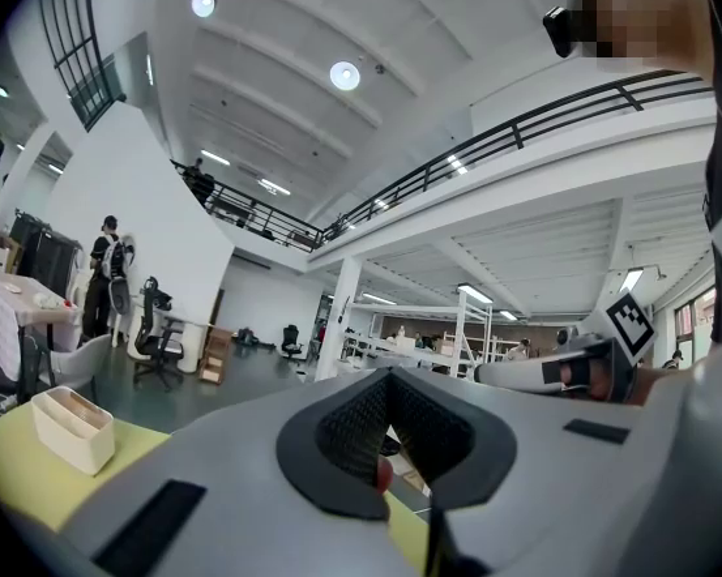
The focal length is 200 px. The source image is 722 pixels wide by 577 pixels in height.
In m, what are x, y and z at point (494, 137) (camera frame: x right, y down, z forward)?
(1.580, -1.823, 1.658)

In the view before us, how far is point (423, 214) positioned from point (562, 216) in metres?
1.518

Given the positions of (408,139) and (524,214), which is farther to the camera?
(408,139)

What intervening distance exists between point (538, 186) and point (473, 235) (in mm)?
1202

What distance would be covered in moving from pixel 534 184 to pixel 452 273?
271.7 cm

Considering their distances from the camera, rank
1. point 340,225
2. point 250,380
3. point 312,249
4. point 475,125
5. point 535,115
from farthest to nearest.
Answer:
1. point 312,249
2. point 340,225
3. point 250,380
4. point 475,125
5. point 535,115

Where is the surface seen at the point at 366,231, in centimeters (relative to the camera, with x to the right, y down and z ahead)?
(7.1, -86.6, 292.7)

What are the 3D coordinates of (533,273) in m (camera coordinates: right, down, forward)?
(2.912, -0.197, 2.619)

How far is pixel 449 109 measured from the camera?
2.453 meters

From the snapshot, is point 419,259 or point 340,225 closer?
point 419,259

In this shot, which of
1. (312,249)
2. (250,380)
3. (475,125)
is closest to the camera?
(475,125)

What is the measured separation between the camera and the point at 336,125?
4655 millimetres

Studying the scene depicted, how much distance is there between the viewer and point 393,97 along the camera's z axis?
3487 mm

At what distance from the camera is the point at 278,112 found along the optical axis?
13.993 feet

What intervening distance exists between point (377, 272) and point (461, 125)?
4107 millimetres

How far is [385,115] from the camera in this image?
4.075m

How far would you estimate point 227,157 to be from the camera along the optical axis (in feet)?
19.953

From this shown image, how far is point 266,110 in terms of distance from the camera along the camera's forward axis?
14.004ft

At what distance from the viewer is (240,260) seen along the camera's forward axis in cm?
537.7

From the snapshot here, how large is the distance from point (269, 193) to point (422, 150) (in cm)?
660.1

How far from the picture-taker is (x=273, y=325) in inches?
235.85

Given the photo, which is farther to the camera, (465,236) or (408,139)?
(408,139)

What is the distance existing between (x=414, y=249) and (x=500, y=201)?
1.889m
